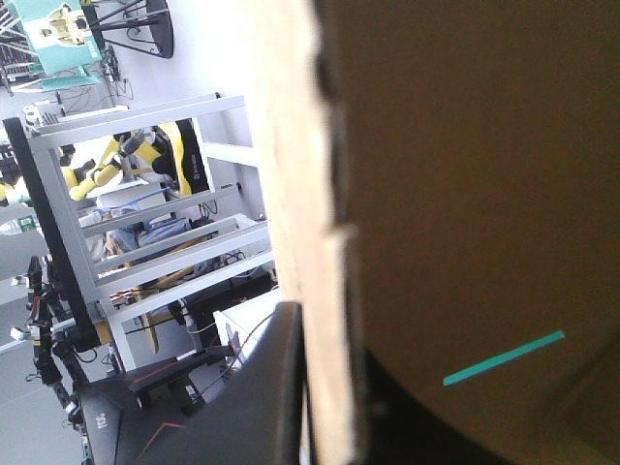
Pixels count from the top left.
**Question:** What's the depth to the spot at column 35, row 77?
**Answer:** It's 319.6 cm away.

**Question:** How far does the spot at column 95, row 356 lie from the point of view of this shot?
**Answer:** Close to 188.9 cm.

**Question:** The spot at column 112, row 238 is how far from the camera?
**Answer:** That's 337.8 cm.

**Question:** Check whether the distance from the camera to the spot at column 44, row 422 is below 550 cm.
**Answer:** yes

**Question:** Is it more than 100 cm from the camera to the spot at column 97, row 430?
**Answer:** yes

